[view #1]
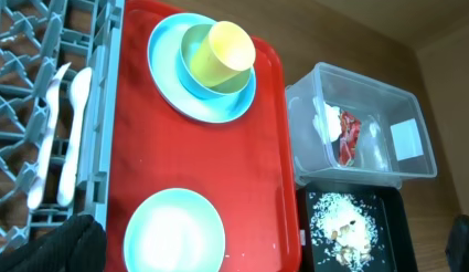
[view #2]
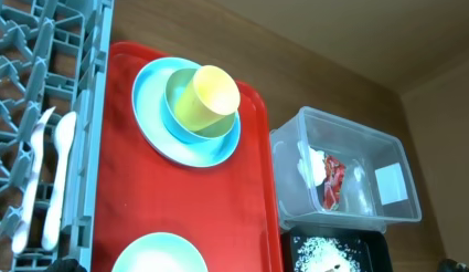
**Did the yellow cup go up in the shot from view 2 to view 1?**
Yes

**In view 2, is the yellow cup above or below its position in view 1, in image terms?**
Below

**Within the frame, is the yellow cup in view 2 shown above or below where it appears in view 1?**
Below

